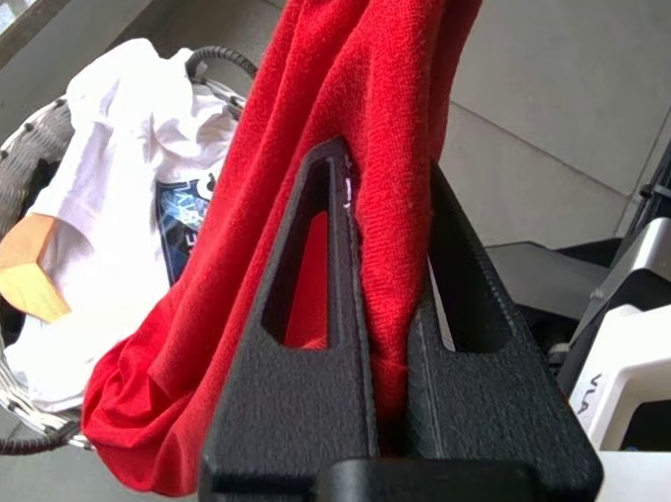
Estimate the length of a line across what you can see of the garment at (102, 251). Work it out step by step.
Real size ≈ 36.9 cm
Opposite edges: (50, 410), (167, 59)
Size in the image = √((167 − 50)² + (410 − 59)²) = 370 px
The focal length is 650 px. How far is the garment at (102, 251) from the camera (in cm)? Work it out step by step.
Distance = focal length × real size / size in the image = 650 × 36.9 / 370 = 64.8 cm
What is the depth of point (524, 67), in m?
1.16
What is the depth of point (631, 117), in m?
1.13
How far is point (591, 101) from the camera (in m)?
1.14
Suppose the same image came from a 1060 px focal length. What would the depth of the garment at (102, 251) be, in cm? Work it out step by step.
Distance = focal length × real size / size in the image = 1060 × 36.9 / 370 = 105.7 cm
